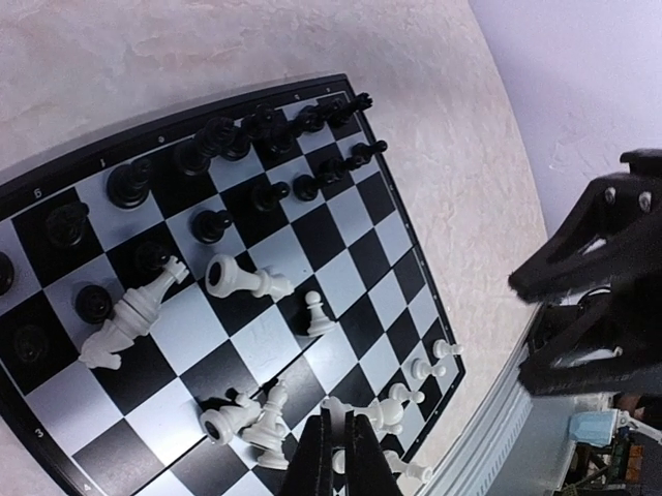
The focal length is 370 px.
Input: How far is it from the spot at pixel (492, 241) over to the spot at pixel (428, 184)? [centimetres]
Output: 15.3 cm.
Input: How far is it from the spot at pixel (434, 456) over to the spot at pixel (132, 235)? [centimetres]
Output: 31.4 cm.
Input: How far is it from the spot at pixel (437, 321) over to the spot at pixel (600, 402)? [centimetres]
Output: 79.1 cm.
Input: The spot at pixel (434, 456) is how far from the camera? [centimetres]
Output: 29.8 cm.
